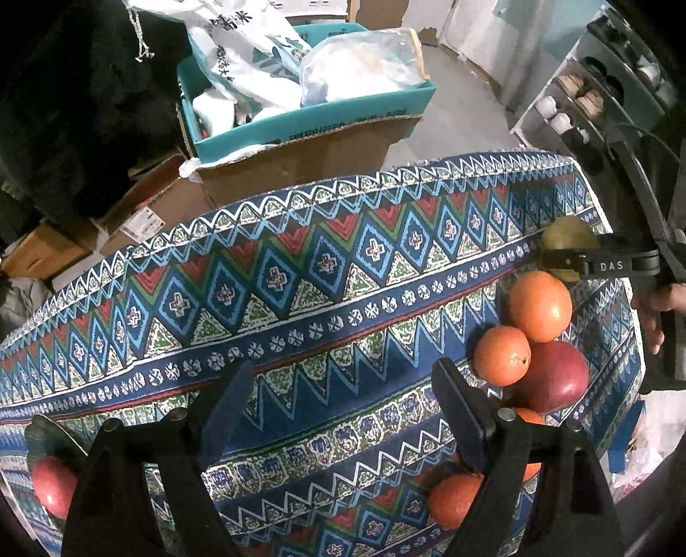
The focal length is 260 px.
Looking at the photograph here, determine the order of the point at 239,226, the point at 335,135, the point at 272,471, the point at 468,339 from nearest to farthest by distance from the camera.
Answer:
the point at 272,471, the point at 239,226, the point at 468,339, the point at 335,135

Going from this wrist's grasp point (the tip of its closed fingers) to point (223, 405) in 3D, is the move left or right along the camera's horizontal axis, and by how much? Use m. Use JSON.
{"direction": "left", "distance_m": 0.041}

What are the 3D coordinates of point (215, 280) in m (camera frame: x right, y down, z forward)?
(-0.084, -0.005, 0.161)

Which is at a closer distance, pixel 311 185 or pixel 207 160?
pixel 311 185

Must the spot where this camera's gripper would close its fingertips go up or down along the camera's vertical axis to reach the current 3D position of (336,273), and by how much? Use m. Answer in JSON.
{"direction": "up", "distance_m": 0.045}

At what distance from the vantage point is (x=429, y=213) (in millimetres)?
195

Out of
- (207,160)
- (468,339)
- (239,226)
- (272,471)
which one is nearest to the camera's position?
(272,471)

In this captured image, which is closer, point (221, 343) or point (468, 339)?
point (221, 343)

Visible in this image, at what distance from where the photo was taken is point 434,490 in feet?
0.475

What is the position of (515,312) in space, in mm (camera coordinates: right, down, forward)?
(144, 19, 183)

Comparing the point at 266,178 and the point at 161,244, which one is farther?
the point at 266,178

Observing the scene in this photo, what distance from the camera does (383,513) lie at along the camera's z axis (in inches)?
5.68

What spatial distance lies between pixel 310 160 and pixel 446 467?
389mm

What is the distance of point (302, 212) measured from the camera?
176 mm

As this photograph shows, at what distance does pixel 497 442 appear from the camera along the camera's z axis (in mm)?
60

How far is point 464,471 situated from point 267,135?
391mm

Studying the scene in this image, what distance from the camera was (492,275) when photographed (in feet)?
0.697

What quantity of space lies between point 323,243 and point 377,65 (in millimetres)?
315

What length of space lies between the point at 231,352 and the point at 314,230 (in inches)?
3.91

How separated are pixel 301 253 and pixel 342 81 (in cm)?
27.9

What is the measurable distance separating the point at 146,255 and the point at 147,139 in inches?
19.28

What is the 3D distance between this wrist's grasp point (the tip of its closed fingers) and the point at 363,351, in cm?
5.1

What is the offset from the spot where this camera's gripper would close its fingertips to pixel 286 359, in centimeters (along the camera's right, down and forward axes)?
(-3.5, 1.1, 3.4)

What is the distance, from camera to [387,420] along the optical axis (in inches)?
6.65

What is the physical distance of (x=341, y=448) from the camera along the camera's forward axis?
0.513 ft

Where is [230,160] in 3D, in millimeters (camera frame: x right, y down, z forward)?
(-128, -148, 258)

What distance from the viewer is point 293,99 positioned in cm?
28.1
